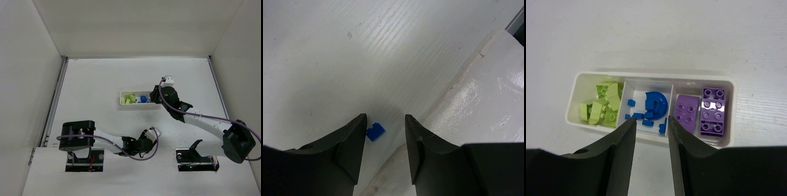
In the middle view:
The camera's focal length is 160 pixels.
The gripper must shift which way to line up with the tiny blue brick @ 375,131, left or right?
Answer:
In the photo, the tiny blue brick @ 375,131 is found to the left of the gripper.
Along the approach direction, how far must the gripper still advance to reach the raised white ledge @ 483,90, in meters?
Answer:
Moving straight along its axis, the tool tip reaches the level of the raised white ledge @ 483,90 after 0.026 meters.
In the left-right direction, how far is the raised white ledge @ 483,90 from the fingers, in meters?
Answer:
Compared with the fingertips, the raised white ledge @ 483,90 sits off to the side by 0.095 meters right.
